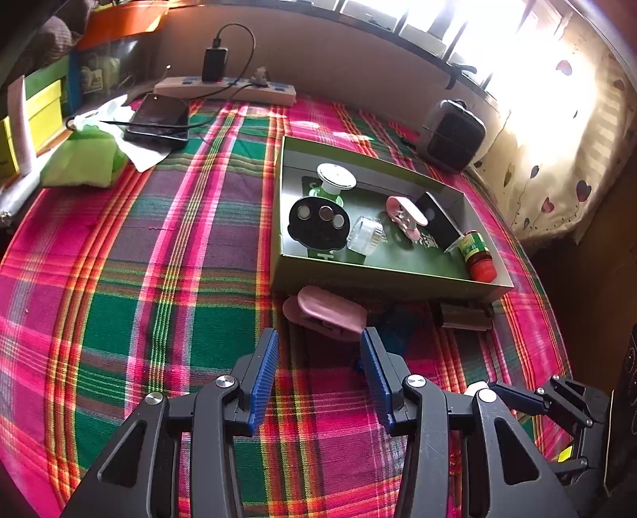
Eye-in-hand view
Between pixel <456, 416> and the small heater located at <454, 136>, the one that lies farther from the camera is the small heater located at <454, 136>.
As for the phone located at <159, 122> and the power strip located at <245, 95>, the farther away is the power strip.
The z-distance from the camera to pixel <227, 464> is 1.8in.
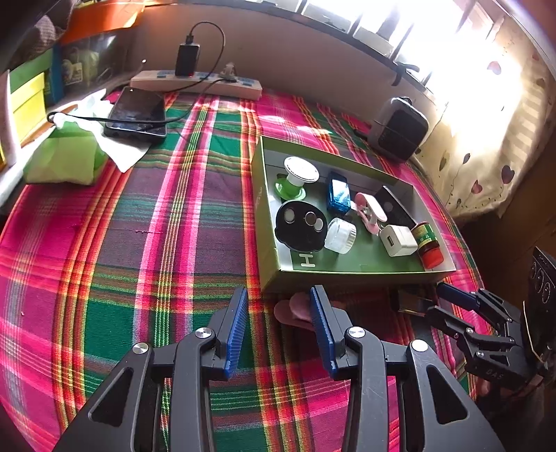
Between the power strip located at <195, 83> and the open green box located at <260, 194>, the one that lies farther from the camera is the power strip.
The z-distance from the camera to the white-topped green stand located at <300, 174> is 7.2in.
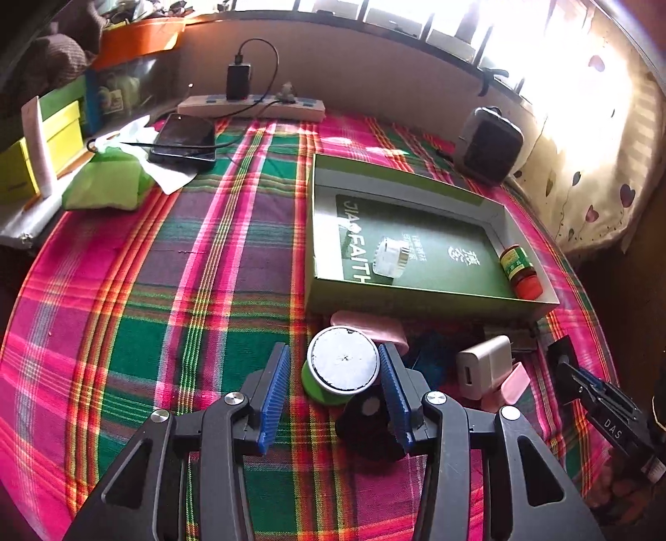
Between pixel <448, 286> and the power strip located at <254, 106>, the one that lies farther from the camera is the power strip located at <254, 106>.
The z-distance from the camera to the box located at <416, 304> is 6.0in.
